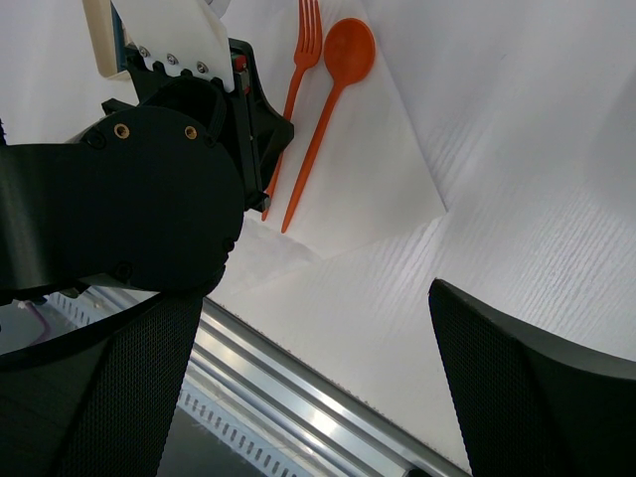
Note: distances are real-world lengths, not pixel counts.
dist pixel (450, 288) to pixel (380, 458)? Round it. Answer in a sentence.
The distance from pixel (450, 288) to pixel (380, 458) is 29 centimetres.
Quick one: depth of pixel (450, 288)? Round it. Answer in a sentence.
The distance from the camera to pixel (450, 288) is 13 centimetres.
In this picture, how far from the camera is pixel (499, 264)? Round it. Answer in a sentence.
Pixel (499, 264) is at a depth of 28 centimetres.
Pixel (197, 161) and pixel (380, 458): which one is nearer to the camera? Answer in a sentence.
Between pixel (380, 458) and pixel (197, 161), the nearer to the camera turns out to be pixel (197, 161).
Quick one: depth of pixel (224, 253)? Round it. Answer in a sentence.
The camera is separated from pixel (224, 253) by 13 centimetres.
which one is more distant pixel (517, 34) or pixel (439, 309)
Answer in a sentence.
Out of pixel (517, 34) and pixel (439, 309), the one further from the camera is pixel (517, 34).
